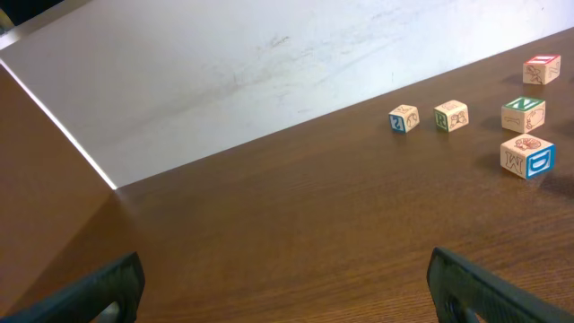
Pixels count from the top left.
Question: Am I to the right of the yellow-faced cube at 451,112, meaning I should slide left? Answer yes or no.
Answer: no

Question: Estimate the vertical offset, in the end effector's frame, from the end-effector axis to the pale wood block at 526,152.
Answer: down 4.2 cm

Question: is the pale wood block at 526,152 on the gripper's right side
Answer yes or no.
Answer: yes

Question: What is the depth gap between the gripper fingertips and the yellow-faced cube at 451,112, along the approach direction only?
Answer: 30.9 cm

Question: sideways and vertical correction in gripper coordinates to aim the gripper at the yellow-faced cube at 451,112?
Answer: right 22.0 cm; down 3.9 cm

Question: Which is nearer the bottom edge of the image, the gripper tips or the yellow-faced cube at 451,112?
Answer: the gripper tips

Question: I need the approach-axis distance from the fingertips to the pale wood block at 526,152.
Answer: 18.6 cm

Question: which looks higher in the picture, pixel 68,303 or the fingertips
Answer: the fingertips

